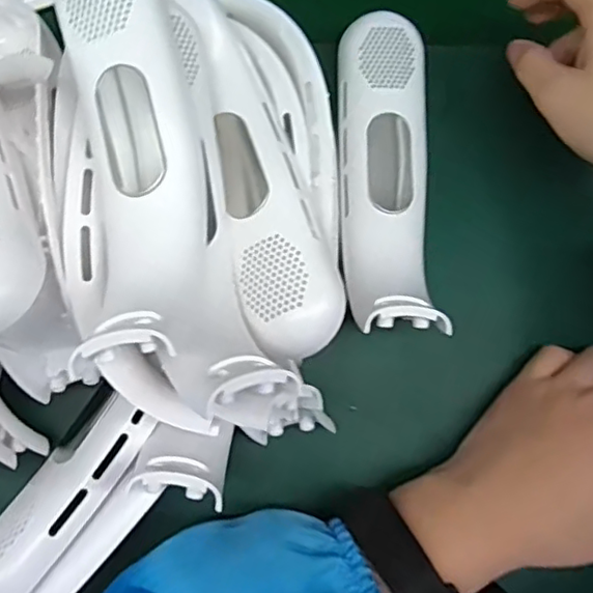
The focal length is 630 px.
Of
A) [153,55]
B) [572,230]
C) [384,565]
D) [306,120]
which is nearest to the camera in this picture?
[153,55]

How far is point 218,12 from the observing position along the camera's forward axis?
0.312m

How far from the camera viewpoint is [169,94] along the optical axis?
26.9cm

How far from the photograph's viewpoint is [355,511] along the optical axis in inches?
12.95

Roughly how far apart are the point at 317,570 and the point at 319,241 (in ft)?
0.474

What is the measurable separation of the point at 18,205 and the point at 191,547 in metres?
0.173

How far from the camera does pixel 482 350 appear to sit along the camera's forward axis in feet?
1.218

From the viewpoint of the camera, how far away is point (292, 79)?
1.103 ft

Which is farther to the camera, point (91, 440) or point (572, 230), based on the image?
point (572, 230)

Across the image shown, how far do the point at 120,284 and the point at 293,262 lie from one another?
0.078 metres

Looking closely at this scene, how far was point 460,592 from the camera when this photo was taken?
1.009 ft

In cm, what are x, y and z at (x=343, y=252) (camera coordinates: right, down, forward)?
(2.6, -2.6, 36.2)

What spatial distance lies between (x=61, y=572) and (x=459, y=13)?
0.445 metres

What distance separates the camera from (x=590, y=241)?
0.355 m

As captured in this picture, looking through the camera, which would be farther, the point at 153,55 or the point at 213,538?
the point at 213,538

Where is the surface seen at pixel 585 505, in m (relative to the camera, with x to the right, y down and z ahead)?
(0.131, 0.093, 0.315)

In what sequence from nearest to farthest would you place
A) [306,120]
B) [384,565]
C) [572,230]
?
[384,565] → [306,120] → [572,230]

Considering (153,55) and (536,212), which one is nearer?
(153,55)

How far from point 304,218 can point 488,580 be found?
18.4 centimetres

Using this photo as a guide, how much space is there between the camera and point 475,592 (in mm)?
311

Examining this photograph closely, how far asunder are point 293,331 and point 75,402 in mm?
122

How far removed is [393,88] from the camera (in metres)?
0.363

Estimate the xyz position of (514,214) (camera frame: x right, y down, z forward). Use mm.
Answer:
(127, -50, 377)
